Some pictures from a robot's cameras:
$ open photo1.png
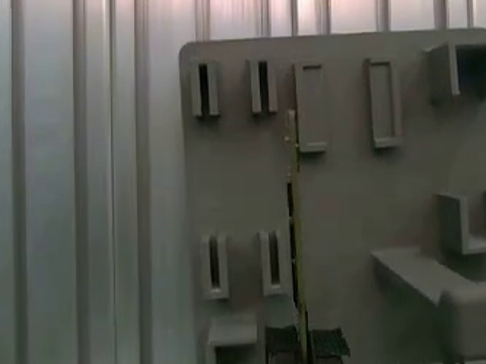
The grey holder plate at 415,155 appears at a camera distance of 0.370 meters.
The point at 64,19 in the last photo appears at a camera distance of 0.373 meters.
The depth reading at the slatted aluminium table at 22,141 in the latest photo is 0.379 meters.
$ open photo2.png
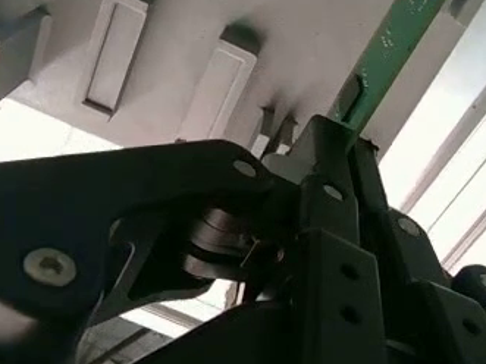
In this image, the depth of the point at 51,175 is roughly 0.092 meters.
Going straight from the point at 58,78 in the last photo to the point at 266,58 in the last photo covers 0.095 meters.
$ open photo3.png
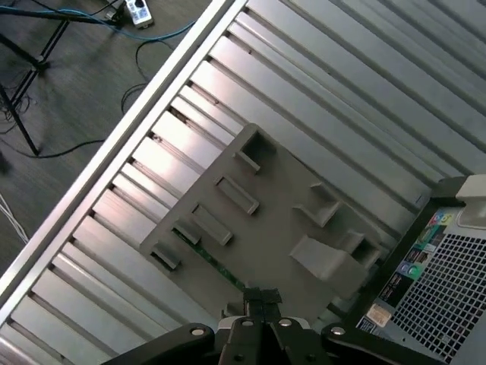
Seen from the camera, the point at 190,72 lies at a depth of 0.372 meters.
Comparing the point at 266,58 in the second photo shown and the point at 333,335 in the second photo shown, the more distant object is the point at 266,58 in the second photo shown.
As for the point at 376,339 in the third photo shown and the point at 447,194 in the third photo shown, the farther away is the point at 447,194 in the third photo shown.
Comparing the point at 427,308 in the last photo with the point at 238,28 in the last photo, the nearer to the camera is the point at 427,308 in the last photo.
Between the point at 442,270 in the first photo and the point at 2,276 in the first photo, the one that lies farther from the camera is the point at 2,276 in the first photo.
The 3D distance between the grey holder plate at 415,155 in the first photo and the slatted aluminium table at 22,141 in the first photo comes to 0.254 meters.
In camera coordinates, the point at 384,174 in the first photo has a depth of 0.371 meters.
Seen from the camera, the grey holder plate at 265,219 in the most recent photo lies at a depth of 0.361 meters.
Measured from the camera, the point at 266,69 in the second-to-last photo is 0.253 meters away.
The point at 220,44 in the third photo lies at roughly 0.375 meters from the camera.
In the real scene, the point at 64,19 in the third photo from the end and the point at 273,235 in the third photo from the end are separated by 0.194 meters, point to point.
